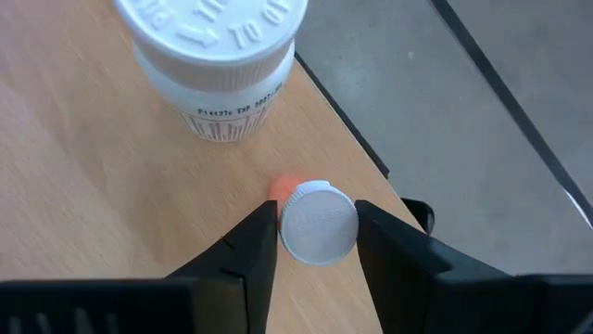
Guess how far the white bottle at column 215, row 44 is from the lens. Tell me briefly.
Estimated at 2.6 in.
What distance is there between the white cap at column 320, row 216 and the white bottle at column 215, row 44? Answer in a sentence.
It comes to 2.4 in.
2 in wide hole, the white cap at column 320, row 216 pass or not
Yes.
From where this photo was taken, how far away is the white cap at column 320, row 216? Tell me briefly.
Looks like 3.9 in.
